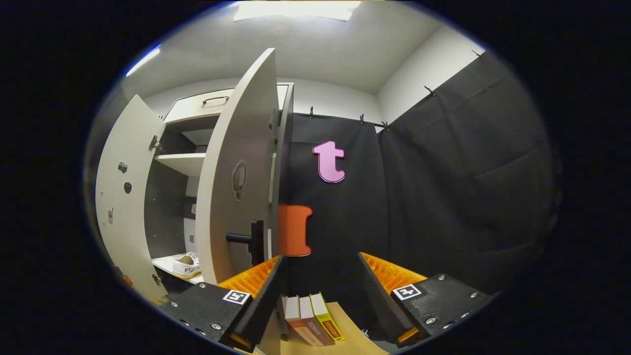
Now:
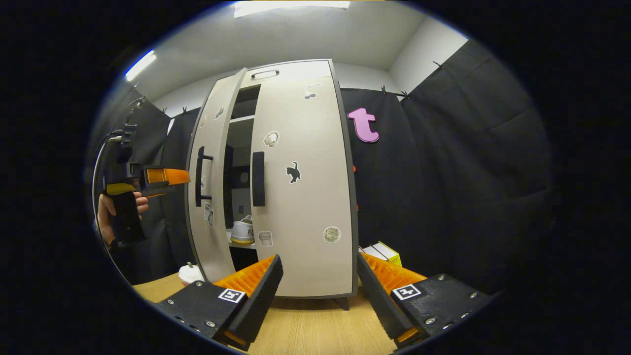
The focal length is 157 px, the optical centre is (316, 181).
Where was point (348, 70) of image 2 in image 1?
[330, 92]
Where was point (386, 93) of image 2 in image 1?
[364, 123]
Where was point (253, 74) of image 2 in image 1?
[205, 100]
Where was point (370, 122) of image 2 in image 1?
[338, 159]
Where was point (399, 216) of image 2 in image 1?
[355, 264]
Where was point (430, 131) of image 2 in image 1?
[405, 172]
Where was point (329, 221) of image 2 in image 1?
hidden
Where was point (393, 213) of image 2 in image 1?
[348, 261]
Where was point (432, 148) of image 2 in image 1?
[404, 192]
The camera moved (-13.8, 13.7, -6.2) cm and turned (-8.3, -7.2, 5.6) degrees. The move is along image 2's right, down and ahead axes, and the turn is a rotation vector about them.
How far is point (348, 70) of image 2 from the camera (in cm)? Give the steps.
Match in image 1: (330, 92)
Lens distortion: too large to triangulate
Depth ≈ 148.7 cm
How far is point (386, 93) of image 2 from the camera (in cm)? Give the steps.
Match in image 1: (364, 123)
Lens distortion: too large to triangulate
Depth ≈ 96.9 cm
